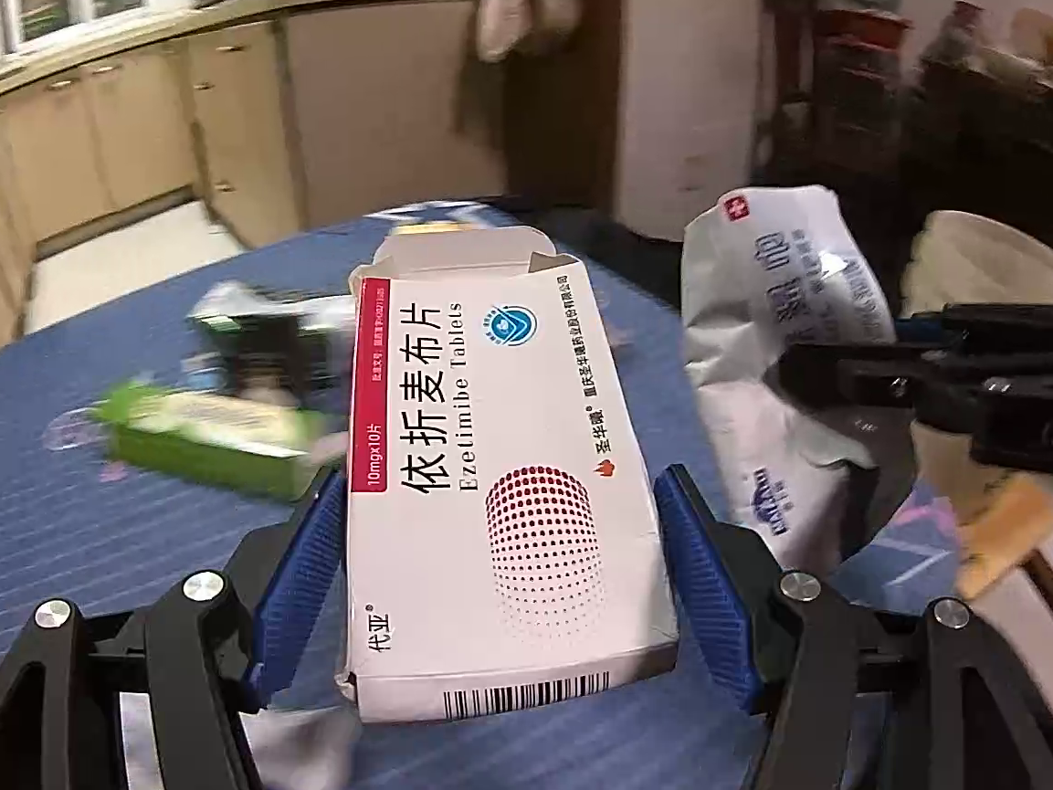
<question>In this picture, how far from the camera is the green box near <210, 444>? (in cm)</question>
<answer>Roughly 26.4 cm.</answer>
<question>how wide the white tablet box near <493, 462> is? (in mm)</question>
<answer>Roughly 62 mm.</answer>
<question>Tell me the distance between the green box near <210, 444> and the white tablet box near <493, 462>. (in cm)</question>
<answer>Roughly 21.7 cm.</answer>
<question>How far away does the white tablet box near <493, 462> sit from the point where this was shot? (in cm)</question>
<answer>Roughly 11.3 cm.</answer>
